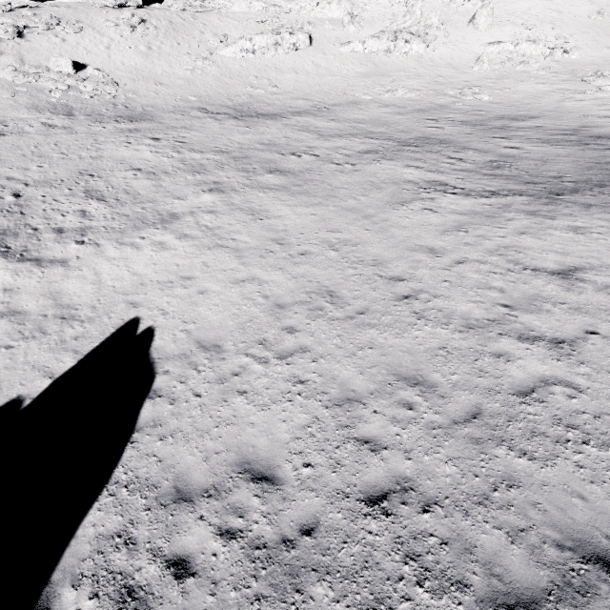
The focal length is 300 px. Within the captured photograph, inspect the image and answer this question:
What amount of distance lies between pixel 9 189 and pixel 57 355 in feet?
43.9

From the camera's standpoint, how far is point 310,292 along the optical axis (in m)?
10.7

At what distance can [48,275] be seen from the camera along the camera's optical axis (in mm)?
12188

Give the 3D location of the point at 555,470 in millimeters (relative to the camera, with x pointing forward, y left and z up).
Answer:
(5691, -4669, -3086)

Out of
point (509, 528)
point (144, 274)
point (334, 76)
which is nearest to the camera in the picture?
point (509, 528)

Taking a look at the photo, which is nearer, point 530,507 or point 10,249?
point 530,507

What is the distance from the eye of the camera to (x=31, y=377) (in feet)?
29.3

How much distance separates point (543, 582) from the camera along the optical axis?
15.0 feet

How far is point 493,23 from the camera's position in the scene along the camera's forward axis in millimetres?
41969

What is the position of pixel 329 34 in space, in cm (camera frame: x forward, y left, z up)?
(4350, -347, 3854)

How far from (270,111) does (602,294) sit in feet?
103

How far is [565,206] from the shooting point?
12.7 m

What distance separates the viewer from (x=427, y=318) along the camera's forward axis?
29.8 ft

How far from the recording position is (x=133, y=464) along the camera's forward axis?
6.86 meters

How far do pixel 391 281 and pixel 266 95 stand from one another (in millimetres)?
33931

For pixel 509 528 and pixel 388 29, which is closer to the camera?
pixel 509 528

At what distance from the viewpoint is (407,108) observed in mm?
31281

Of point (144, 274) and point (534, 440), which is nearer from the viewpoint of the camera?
point (534, 440)

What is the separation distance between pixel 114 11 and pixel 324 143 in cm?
4253

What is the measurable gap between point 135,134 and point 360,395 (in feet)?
86.3

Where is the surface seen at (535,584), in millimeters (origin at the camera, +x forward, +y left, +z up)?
(4578, -3455, -4199)

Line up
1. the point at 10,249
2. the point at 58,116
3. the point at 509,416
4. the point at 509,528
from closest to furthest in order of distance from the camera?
the point at 509,528, the point at 509,416, the point at 10,249, the point at 58,116

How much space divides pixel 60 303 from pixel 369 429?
1163 cm
